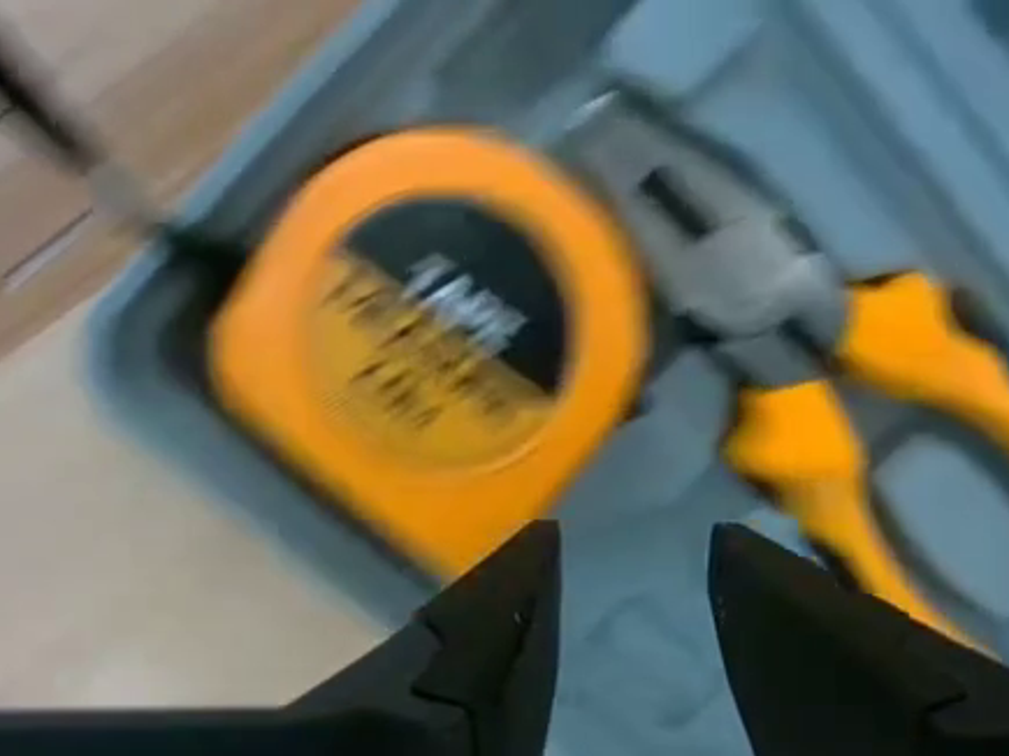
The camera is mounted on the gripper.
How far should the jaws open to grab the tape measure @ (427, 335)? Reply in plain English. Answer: I'd say 57 mm.
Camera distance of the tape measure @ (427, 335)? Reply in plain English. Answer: It's roughly 110 mm from the lens.
